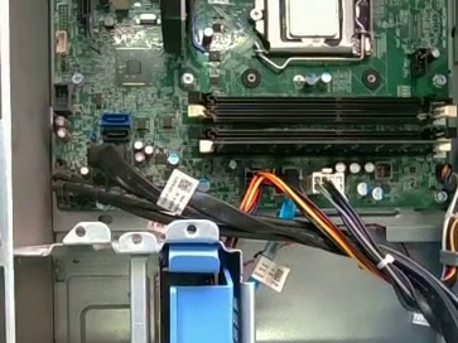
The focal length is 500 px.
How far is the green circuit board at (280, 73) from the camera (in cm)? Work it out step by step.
Real size ~ 24.4 cm
Endpoints: (53, 73), (447, 73)
Size in pixels = 447 - 53 = 394 px
Depth = focal length * real size / size in pixels = 500 * 24.4 / 394 = 31.0 cm
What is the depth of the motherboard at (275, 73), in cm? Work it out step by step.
Real size ~ 24.5 cm
Endpoints: (53, 73), (448, 73)
Size in pixels = 448 - 53 = 395 px
Depth = focal length * real size / size in pixels = 500 * 24.5 / 395 = 31.0 cm
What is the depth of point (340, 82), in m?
0.31
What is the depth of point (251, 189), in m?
0.27
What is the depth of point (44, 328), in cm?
28.9
